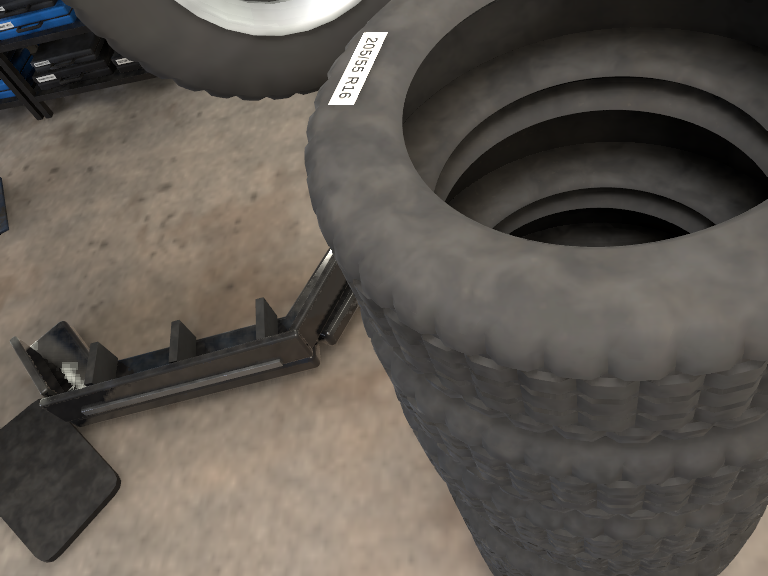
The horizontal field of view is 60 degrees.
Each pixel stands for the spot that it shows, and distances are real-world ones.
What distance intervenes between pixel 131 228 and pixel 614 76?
2407mm

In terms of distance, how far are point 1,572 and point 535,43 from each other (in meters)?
2.194

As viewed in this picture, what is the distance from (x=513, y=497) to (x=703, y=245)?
17.62 inches

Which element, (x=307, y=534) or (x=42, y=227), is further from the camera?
(x=42, y=227)

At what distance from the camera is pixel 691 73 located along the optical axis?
0.827 metres

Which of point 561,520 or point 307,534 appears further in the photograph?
point 307,534

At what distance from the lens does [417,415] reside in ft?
2.605

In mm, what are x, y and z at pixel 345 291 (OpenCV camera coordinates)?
(-131, 12, 2250)

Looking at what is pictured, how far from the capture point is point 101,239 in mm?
2852

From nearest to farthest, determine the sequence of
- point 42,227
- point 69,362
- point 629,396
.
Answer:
1. point 629,396
2. point 69,362
3. point 42,227

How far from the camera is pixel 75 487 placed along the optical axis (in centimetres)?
215.1

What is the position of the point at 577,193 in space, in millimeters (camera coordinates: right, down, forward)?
(313, -153, 1072)

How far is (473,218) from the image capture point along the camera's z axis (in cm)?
104.7

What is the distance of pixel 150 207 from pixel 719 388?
2.732m

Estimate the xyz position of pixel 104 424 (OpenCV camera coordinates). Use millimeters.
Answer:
(-968, 473, 2295)

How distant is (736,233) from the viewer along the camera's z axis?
0.503 meters

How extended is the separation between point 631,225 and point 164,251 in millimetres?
2019

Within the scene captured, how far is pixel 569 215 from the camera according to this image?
122.1cm

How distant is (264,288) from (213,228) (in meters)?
0.435

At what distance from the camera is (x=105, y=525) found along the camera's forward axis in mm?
2074

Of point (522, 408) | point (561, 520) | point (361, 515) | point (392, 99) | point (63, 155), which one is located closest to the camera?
point (522, 408)

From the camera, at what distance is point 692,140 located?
99.4cm

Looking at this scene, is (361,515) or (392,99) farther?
(361,515)
